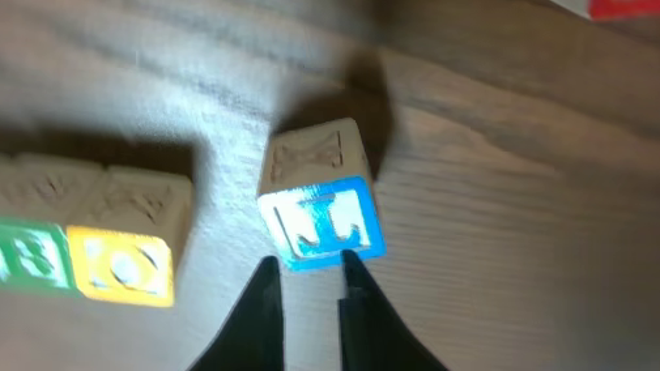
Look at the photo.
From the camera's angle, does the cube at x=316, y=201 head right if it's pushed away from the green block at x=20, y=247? yes
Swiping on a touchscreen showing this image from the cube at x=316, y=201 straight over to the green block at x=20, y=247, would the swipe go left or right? left
